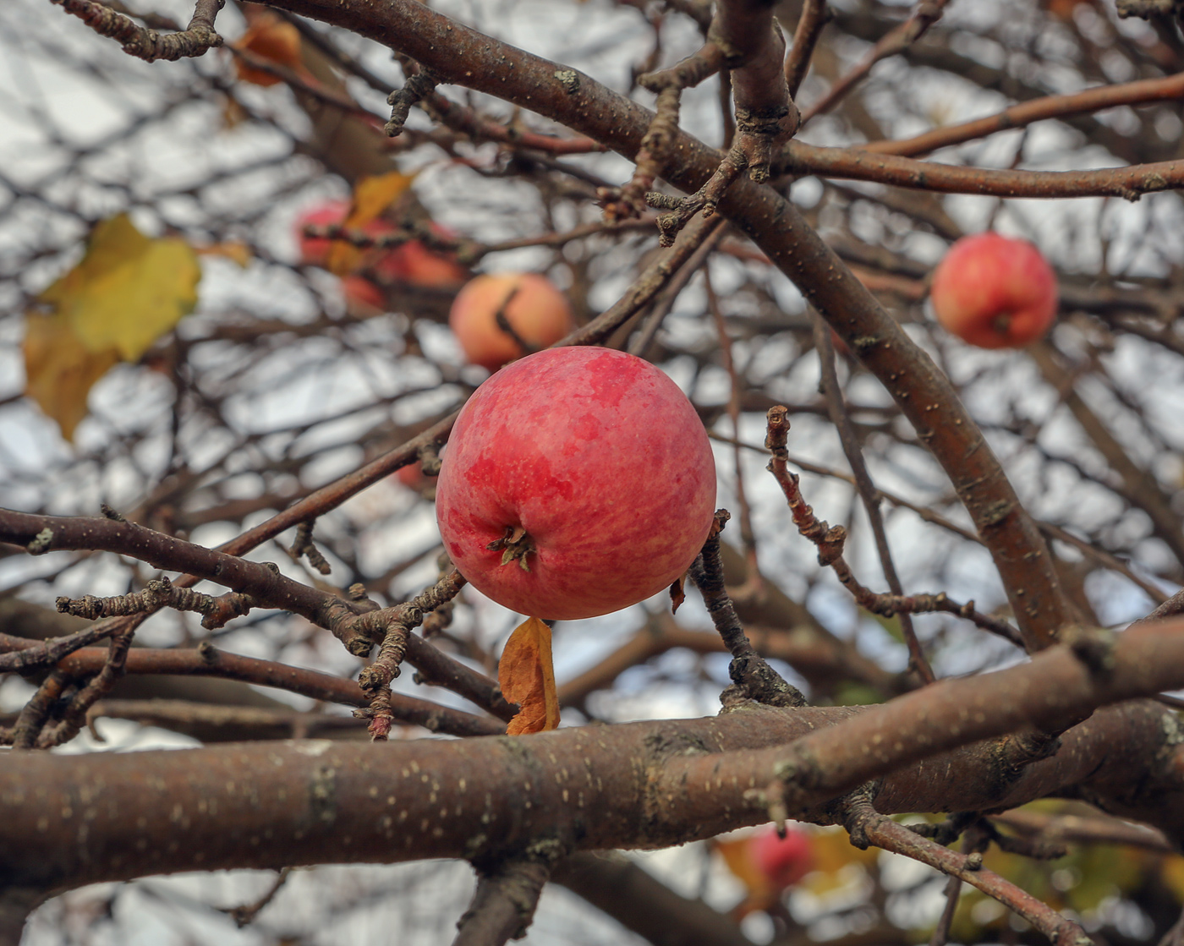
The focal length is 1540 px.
the red apple at (576, 484) est. width (centimetres) ... 8.2
distance from the blurred pink apple at (994, 292) to the thin twig at (867, 490) (centimetres) ... 27.2
true width of the blurred orange apple at (518, 310) (centimetres) ... 6.4
camera-to-thin twig at (867, 490) distance (centimetres) ... 54.6
front-most of the red apple at (576, 484), the blurred orange apple at (518, 310) ... red apple
the blurred pink apple at (994, 292) aperture needed (centimetres) ... 6.5
